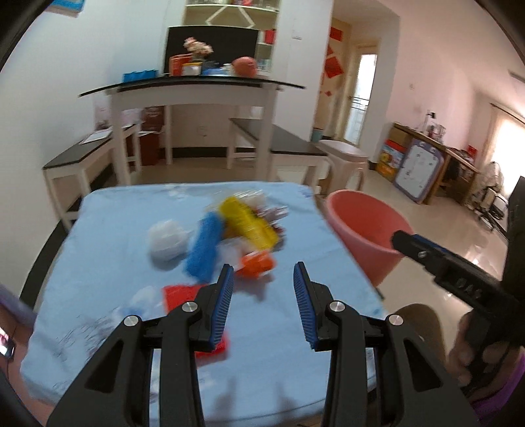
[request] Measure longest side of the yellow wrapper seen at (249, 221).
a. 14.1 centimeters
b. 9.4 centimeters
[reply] b.
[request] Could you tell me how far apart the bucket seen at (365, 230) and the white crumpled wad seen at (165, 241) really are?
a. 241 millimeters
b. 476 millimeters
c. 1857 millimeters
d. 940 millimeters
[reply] b.
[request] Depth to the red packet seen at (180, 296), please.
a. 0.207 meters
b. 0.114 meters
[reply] a.
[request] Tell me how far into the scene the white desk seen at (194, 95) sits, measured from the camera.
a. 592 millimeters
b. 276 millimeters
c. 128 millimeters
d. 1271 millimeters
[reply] a.
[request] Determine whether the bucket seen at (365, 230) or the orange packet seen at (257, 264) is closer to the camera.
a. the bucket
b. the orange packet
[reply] b.
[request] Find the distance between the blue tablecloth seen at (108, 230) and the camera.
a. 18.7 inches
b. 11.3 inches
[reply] b.
